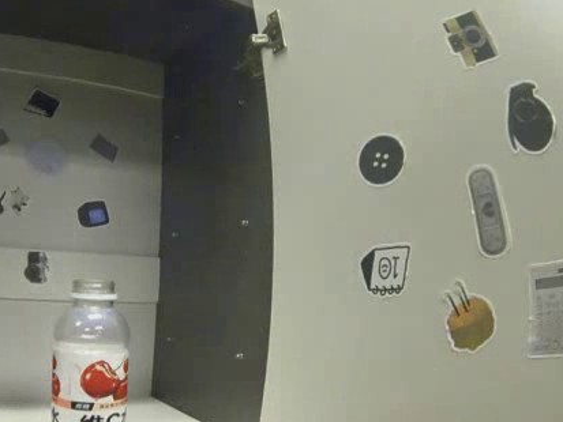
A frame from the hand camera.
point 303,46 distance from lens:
413 mm.
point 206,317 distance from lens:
488 mm.
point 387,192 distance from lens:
325 mm.
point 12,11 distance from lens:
447 mm.
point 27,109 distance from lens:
521 mm.
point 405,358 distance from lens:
285 mm.
